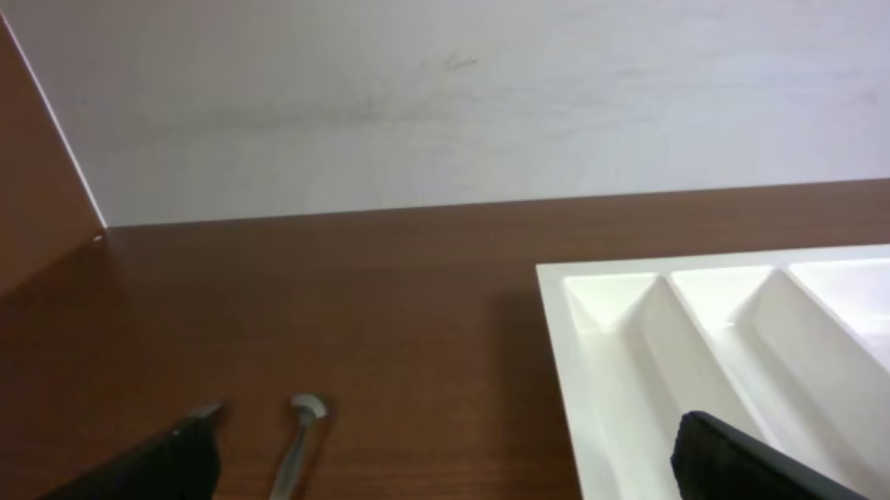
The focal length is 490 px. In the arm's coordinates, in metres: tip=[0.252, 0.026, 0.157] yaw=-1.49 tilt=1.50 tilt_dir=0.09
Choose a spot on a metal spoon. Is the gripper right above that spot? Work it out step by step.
Metal spoon: at (307, 402)
Where the gripper would land: below the picture
Offset right in the picture ≈ -0.115 m
Offset up in the picture ≈ 0.181 m
Picture right, in the arm's axes = (cos(yaw), sin(yaw)) = (cos(-1.49), sin(-1.49)) = (0.081, -0.997)
Picture up, in the arm's axes = (-sin(yaw), cos(yaw)) = (0.997, 0.081)
Move = offset right × picture right + offset up × picture up = -0.115 × (0.081, -0.997) + 0.181 × (0.997, 0.081) = (0.171, 0.129) m
Goal = tip + move = (0.252, 0.026) + (0.171, 0.129) = (0.423, 0.155) m
Distance to move = √(0.171² + 0.129²) = 0.214 m
Lined up (within 0.02 m)? 0.214 ≥ 0.02, so no
